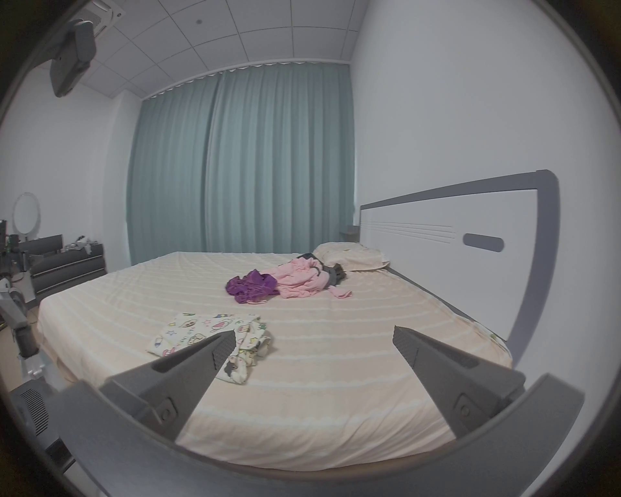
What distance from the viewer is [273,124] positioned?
163.7 centimetres

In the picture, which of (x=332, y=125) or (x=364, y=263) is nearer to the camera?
(x=364, y=263)

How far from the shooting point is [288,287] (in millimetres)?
695

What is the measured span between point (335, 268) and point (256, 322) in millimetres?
534

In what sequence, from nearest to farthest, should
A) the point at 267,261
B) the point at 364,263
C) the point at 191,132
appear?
1. the point at 364,263
2. the point at 267,261
3. the point at 191,132

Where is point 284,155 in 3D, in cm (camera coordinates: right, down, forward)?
(-28.3, -102.5, 169.4)

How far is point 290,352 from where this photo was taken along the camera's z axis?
367mm

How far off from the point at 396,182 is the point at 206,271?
1.292 m

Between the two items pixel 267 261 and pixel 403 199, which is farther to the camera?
pixel 267 261

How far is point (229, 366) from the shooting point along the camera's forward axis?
0.281m

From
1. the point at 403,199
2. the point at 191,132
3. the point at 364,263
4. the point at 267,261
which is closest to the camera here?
the point at 403,199

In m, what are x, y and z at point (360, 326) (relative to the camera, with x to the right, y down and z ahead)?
(0.154, 0.235, 0.466)

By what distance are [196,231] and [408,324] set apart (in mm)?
2199

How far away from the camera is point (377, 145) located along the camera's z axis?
3.753ft

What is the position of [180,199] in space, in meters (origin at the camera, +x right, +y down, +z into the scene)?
(-1.613, -0.611, 1.721)

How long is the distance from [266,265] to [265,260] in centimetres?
14.8

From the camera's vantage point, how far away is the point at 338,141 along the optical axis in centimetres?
171.7

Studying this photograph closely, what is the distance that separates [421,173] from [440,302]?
0.574m

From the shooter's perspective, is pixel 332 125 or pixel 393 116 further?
pixel 332 125

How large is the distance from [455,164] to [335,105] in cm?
186.2

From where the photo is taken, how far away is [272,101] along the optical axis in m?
1.582

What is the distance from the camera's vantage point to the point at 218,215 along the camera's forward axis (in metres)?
1.784

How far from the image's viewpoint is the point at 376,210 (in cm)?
119.3
